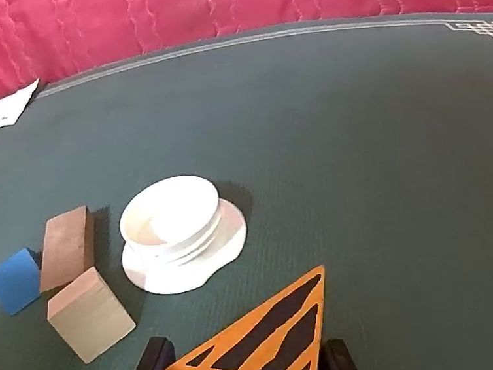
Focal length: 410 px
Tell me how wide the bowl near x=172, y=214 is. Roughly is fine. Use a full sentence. The estimated width of the bowl near x=172, y=214 is 0.05 m.
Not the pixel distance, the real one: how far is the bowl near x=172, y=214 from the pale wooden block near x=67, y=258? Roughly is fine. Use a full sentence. The real-world distance between the bowl near x=172, y=214 and the pale wooden block near x=67, y=258 is approximately 0.06 m.
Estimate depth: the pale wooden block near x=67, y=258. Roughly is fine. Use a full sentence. From the look of it, the pale wooden block near x=67, y=258 is 0.20 m from the camera.
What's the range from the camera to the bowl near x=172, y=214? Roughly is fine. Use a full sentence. Seen from the camera, the bowl near x=172, y=214 lies at a depth of 0.19 m.
